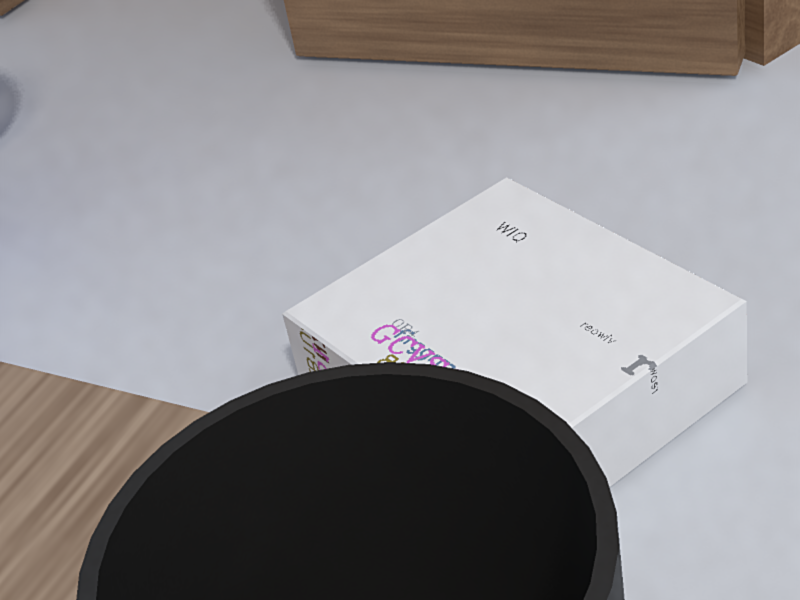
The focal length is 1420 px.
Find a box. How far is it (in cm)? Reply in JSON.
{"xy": [540, 320], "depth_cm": 33.9}
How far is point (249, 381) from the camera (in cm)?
38.1
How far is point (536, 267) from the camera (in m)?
0.355
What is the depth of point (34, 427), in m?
0.380
